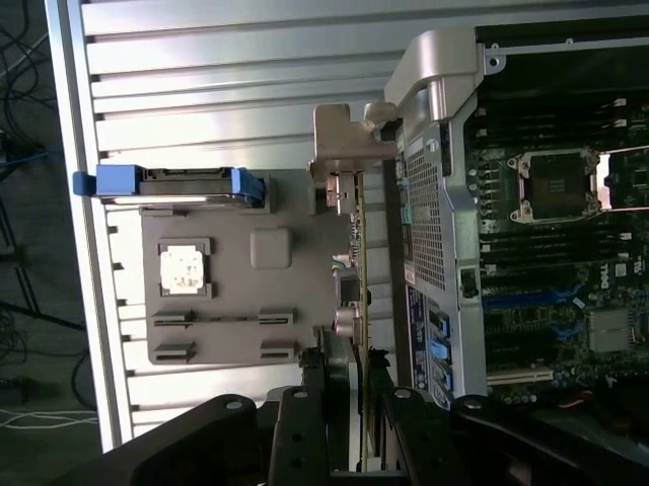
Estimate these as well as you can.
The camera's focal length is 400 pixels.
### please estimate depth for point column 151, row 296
423 mm

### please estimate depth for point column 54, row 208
1231 mm

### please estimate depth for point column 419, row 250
358 mm

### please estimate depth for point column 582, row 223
415 mm

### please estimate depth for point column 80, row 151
423 mm

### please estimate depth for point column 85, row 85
418 mm

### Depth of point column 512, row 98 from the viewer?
404 mm

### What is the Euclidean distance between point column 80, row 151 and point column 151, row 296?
173 mm

